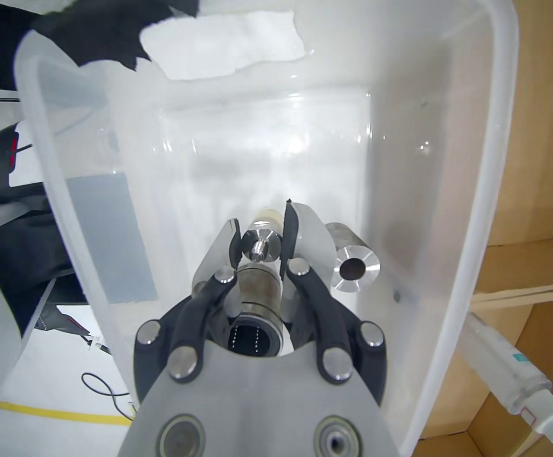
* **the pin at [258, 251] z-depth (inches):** 4
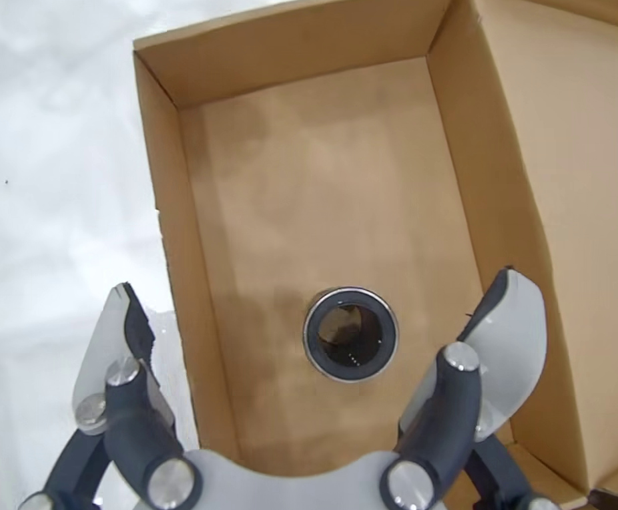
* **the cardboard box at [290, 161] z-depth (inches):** 10
